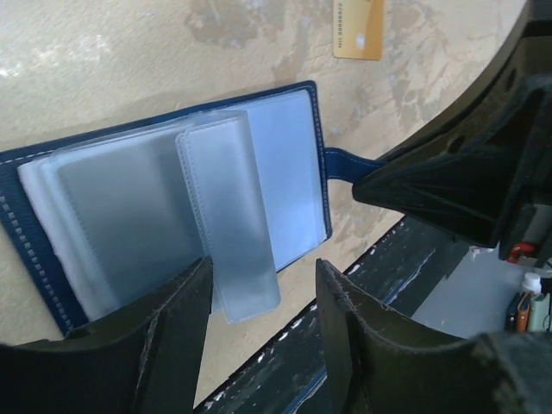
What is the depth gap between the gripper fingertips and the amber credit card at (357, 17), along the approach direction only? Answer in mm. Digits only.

154

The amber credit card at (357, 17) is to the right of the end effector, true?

yes

